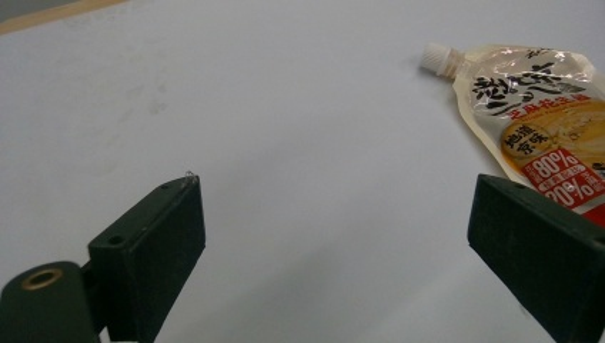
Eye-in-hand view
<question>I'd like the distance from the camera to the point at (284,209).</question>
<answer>169 mm</answer>
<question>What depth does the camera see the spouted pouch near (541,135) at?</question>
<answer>169 mm</answer>
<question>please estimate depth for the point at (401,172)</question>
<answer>179 mm</answer>
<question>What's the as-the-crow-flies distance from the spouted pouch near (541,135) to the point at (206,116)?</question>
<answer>204 mm</answer>
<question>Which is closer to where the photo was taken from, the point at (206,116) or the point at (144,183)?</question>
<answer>the point at (144,183)</answer>
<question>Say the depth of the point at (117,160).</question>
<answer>194 mm</answer>
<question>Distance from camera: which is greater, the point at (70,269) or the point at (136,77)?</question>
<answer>the point at (136,77)</answer>
